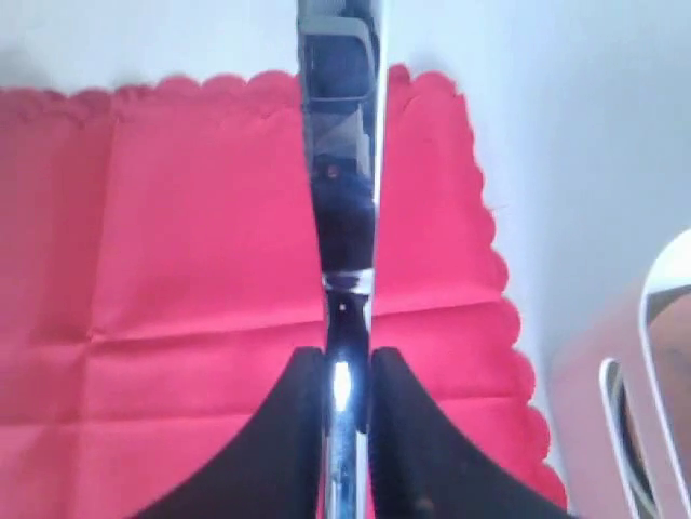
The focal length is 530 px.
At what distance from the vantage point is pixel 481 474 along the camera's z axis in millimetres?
70

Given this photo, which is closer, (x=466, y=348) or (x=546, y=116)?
(x=466, y=348)

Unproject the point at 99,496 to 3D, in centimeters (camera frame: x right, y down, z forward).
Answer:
(-14.3, 15.1, 31.5)

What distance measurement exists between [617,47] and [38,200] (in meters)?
0.48

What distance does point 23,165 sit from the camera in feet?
1.35

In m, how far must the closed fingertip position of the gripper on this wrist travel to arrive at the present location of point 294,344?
0.24

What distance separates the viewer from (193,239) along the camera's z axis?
0.39m

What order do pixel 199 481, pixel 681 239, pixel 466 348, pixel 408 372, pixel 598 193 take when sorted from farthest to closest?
pixel 598 193, pixel 466 348, pixel 681 239, pixel 408 372, pixel 199 481

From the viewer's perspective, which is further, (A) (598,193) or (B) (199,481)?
(A) (598,193)

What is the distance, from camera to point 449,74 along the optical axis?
0.45 m

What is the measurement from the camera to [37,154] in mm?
416

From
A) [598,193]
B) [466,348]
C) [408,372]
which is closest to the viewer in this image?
[408,372]

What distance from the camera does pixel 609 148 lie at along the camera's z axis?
41.8 cm

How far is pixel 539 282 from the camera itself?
0.37 meters

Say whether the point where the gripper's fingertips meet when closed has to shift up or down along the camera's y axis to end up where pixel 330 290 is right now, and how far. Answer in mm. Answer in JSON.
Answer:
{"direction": "up", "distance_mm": 24}

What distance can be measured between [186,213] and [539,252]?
25.8 centimetres

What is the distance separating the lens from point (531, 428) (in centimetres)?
32.9

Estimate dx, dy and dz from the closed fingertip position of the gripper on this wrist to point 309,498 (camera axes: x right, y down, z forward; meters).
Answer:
(-0.007, 0.007, -0.036)

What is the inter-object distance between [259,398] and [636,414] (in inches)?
8.31

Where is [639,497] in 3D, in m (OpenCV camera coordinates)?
(0.129, 0.112, 0.233)

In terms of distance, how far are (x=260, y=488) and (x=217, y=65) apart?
43.7 centimetres

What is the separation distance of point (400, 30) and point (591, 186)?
0.682ft

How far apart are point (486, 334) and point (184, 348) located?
20.0cm

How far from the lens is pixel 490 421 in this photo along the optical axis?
0.33 m

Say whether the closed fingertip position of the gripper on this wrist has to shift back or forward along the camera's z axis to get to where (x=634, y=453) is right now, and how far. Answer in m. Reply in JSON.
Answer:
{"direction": "forward", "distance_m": 0.121}

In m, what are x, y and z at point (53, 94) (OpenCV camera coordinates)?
(-0.238, -0.118, 0.441)

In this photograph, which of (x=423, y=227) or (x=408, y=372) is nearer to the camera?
(x=408, y=372)
